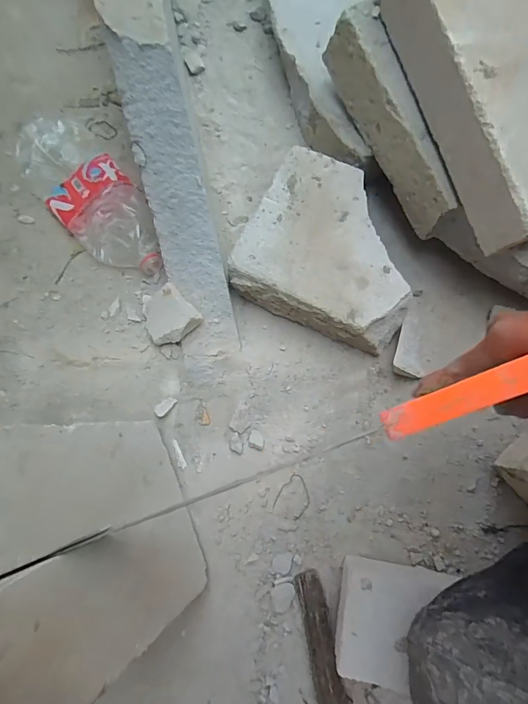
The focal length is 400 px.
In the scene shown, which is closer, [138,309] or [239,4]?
[138,309]

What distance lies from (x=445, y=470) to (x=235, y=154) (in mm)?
547

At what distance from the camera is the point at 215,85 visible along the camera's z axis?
661 mm

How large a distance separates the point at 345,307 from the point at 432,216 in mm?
153

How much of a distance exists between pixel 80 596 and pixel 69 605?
0.012m

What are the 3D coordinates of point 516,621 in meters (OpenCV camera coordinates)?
(0.184, 0.197, 0.291)

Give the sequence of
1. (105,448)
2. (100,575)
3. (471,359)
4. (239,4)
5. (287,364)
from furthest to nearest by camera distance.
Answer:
(239,4), (287,364), (105,448), (100,575), (471,359)

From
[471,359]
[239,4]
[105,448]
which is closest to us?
[471,359]

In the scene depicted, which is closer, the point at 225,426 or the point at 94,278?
the point at 225,426

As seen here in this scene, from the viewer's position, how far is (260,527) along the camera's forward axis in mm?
492

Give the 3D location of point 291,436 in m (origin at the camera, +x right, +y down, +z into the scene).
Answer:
(0.036, 0.108, 0.516)

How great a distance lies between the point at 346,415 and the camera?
1.720ft

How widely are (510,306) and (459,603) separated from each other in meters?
0.390

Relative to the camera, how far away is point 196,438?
0.519m

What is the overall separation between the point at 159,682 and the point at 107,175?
0.643m

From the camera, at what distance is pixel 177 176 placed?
492 millimetres

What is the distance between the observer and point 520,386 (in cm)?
25.7

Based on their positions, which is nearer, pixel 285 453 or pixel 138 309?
pixel 285 453

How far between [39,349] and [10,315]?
68 mm

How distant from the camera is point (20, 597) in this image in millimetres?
257

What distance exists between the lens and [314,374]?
1.760 ft

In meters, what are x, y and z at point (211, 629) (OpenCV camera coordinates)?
(-0.061, 0.319, 0.466)

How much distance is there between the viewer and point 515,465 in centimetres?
44.2
